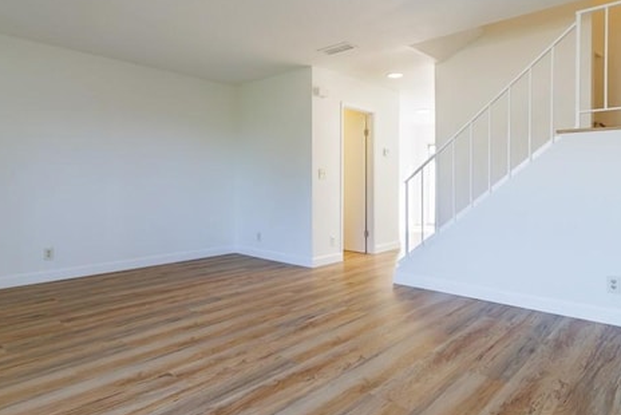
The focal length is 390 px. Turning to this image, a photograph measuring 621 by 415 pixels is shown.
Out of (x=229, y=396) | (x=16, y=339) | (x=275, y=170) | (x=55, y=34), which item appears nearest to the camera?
(x=229, y=396)

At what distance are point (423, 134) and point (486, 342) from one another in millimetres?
7679

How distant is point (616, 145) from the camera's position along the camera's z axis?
2.89 meters

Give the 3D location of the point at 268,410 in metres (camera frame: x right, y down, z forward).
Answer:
(-0.20, 0.96, 1.88)

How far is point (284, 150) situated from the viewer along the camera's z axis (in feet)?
17.0

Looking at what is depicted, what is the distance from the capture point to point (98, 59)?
4.43 meters

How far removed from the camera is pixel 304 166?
4956mm

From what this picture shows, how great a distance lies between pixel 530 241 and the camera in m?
3.30

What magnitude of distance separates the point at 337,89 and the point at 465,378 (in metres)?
3.96

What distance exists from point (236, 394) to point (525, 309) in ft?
8.36

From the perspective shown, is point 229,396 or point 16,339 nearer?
point 229,396

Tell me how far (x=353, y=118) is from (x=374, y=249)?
6.79ft

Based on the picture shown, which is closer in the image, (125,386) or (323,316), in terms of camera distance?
(125,386)

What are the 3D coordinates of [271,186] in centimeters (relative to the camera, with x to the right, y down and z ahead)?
(-55, -30, 539)

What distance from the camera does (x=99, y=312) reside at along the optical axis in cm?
327

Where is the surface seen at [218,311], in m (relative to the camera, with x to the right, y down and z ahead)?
(-0.78, 0.88, 3.32)

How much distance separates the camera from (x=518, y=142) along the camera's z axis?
420cm

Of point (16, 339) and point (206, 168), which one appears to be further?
point (206, 168)

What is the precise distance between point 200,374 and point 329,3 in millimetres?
2823

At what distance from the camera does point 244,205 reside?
5789mm

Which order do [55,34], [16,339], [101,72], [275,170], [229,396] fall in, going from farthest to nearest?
[275,170] > [101,72] > [55,34] > [16,339] > [229,396]

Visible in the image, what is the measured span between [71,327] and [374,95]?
472cm

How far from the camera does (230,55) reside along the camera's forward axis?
435 centimetres
